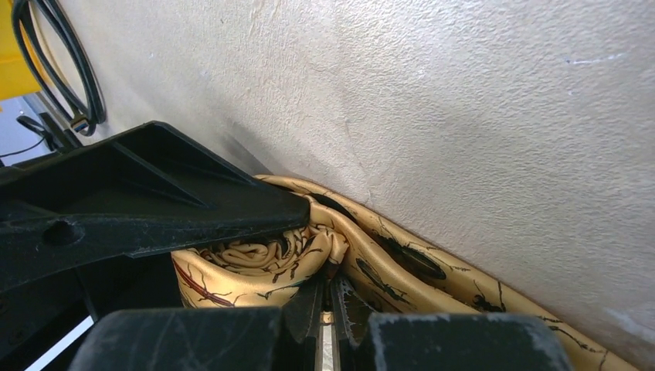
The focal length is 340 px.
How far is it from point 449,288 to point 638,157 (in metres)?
0.060

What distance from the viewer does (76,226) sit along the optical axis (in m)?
0.100

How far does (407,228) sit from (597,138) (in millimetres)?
59

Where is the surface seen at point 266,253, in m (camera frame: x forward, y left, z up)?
(0.129, 0.026, -0.024)

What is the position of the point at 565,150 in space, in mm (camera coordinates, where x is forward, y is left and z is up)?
(72, -50, 9)

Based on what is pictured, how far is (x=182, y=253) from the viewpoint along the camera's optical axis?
0.403 feet

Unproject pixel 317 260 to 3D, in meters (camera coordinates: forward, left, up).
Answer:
(0.121, 0.006, -0.025)

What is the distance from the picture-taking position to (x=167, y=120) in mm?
209

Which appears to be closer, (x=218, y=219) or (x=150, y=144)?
(x=218, y=219)

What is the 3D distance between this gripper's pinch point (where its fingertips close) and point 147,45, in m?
0.159

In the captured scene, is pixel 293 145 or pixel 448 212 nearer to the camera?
pixel 448 212

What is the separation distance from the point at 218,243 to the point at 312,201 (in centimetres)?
3.8

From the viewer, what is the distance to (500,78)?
74mm

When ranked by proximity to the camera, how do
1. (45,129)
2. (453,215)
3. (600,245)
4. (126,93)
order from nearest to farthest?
(600,245) → (453,215) → (126,93) → (45,129)

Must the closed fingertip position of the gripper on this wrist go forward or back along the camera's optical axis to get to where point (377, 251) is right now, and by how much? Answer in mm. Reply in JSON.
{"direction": "back", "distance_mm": 33}

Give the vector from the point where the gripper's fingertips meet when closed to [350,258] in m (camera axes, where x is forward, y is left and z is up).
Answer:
(-0.024, -0.008, 0.011)

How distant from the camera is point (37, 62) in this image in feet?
1.159

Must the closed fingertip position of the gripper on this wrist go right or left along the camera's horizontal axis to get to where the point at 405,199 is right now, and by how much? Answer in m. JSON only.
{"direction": "right", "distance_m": 0.026}

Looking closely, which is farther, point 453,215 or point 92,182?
point 92,182

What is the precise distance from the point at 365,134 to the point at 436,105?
0.026 metres

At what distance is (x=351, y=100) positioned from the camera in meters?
0.106

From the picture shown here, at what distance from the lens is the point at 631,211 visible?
0.069 m

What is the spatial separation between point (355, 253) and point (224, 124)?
0.307 ft

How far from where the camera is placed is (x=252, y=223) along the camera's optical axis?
12.2 centimetres

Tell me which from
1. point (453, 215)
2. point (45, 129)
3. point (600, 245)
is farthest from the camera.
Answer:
point (45, 129)

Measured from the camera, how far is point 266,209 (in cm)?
12.8

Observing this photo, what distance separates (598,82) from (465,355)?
62mm
